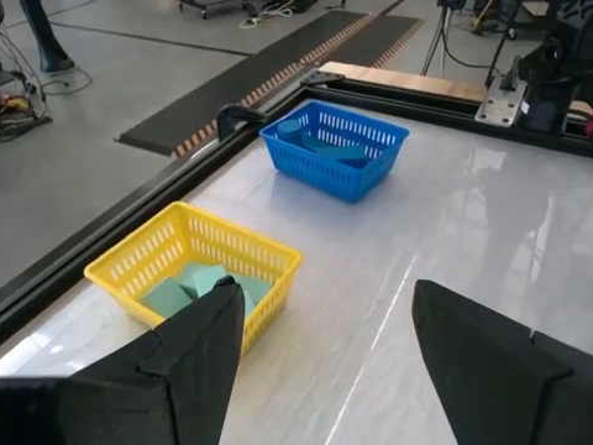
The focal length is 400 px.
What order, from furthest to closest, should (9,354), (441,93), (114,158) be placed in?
(114,158), (441,93), (9,354)

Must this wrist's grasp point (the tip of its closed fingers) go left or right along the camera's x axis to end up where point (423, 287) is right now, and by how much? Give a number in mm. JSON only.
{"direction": "right", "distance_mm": 23}

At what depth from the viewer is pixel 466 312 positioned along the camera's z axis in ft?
0.272

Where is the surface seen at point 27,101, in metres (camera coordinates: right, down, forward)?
(-1.865, -0.835, 2.745)

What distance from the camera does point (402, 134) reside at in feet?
1.604

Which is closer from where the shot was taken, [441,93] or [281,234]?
[281,234]

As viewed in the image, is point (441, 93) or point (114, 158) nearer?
point (441, 93)

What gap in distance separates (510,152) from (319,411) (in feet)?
1.434

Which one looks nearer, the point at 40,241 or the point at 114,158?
the point at 40,241

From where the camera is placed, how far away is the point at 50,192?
2019mm

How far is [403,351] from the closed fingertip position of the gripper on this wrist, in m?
0.246

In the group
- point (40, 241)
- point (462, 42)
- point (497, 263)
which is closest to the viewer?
point (497, 263)

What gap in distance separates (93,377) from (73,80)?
146.12 inches

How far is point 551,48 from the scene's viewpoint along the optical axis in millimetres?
485

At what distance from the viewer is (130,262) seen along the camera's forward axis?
1.192ft

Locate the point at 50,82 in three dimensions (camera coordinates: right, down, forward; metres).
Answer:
(-1.946, -1.106, 3.126)

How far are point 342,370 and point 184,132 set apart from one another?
2.299 meters

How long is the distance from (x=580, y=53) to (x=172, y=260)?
0.510 m

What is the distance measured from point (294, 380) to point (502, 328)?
26.2 centimetres

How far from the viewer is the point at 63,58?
3244mm

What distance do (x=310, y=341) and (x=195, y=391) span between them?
27.9 cm

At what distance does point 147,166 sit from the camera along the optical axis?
7.099 feet

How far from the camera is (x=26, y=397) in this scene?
0.035 meters

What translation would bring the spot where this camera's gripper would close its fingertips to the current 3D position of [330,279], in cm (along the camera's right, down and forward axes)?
(2.3, 3.6, 27.8)

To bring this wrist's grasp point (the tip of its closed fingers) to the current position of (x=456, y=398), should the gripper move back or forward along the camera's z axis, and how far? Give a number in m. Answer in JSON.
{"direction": "back", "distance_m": 0.026}

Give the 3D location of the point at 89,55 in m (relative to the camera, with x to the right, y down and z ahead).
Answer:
(-1.849, -1.494, 3.546)

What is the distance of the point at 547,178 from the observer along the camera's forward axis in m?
0.495
